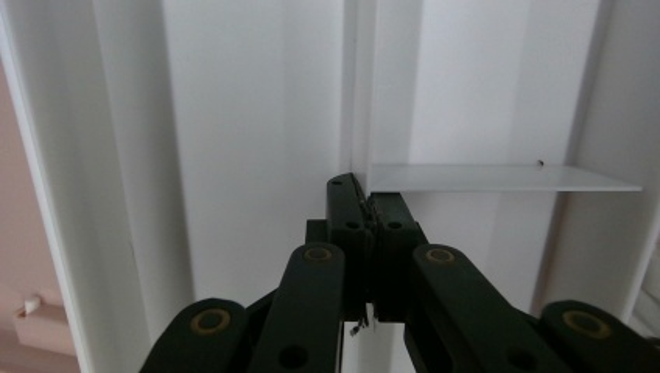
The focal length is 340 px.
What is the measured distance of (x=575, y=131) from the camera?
0.535 feet

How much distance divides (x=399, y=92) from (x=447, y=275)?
0.356 ft

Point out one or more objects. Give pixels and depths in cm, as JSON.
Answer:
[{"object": "cross divider", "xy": [505, 177], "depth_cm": 14.4}]

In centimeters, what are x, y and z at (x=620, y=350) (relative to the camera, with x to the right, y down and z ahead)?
(4.3, 2.5, 5.0)

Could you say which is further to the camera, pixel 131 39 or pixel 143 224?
pixel 143 224

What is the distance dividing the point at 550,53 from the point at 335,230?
0.135 metres

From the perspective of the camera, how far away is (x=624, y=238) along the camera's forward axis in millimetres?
140

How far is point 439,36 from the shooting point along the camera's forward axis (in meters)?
0.142

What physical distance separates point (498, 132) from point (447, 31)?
0.055 m

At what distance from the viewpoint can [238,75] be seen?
0.156 m

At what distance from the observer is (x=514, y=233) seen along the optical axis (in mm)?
173

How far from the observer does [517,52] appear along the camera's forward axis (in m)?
0.146

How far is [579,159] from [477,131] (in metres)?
0.054

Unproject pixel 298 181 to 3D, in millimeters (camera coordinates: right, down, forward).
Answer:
(-15, -2, 171)

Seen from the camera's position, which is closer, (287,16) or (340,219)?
(340,219)

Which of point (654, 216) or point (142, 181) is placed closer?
point (654, 216)

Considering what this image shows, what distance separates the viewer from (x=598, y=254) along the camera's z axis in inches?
6.18

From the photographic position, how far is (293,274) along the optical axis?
0.220ft
